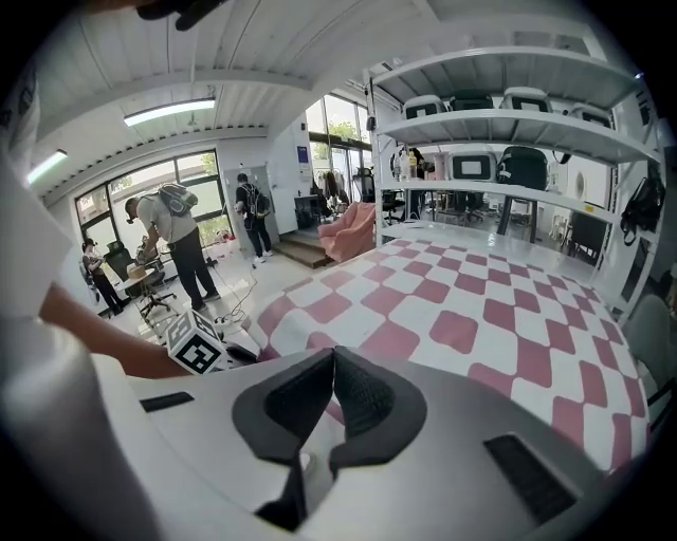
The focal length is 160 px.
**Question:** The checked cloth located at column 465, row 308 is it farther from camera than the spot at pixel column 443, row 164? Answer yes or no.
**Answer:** No.

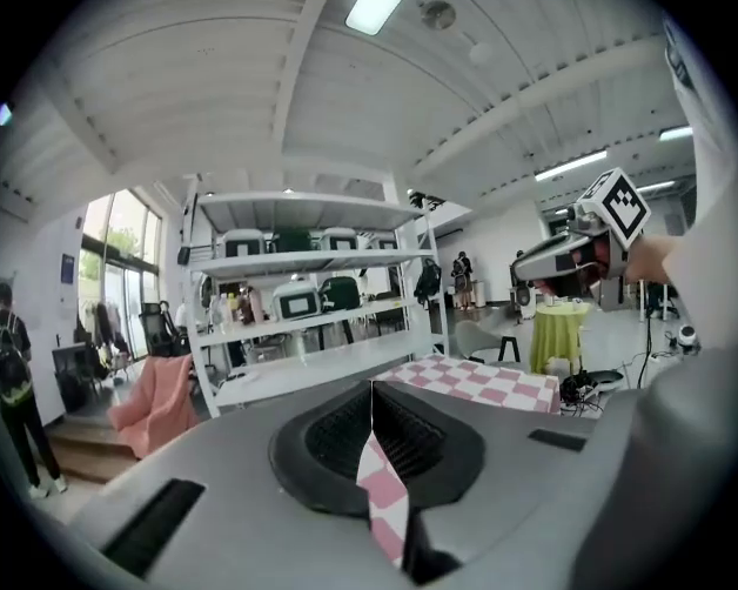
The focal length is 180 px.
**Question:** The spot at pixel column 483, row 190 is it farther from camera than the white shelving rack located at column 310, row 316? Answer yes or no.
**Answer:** Yes.

